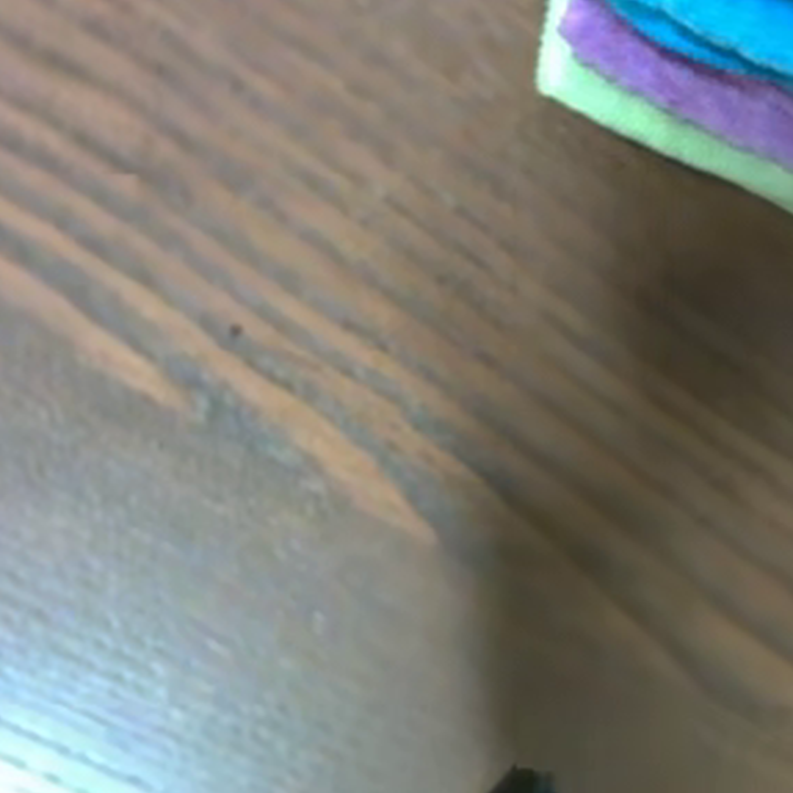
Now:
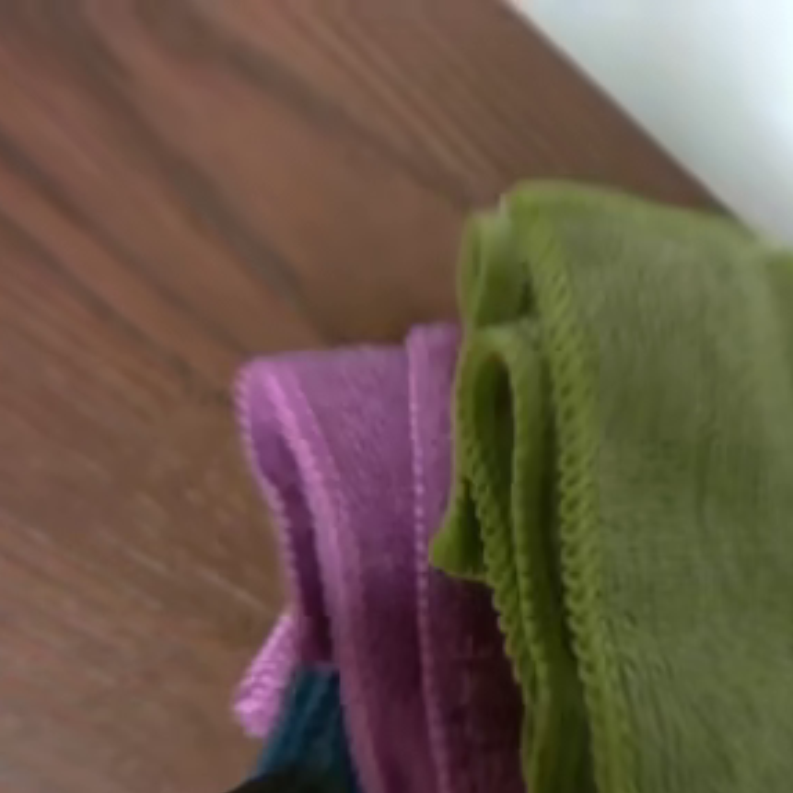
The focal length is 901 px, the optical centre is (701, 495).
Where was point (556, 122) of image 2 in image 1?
out of view
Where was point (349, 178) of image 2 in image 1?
out of view
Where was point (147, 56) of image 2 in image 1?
out of view
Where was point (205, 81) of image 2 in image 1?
out of view
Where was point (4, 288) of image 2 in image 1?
out of view
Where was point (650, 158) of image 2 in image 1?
out of view
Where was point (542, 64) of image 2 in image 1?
out of view
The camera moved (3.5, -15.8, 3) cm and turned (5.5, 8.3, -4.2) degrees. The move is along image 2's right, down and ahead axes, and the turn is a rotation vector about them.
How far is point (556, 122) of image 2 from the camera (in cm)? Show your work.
Match in image 1: out of view, so can't triangulate
Depth ≈ 28.6 cm
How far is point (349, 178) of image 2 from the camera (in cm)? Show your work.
Match in image 1: out of view, so can't triangulate
Depth ≈ 24.7 cm
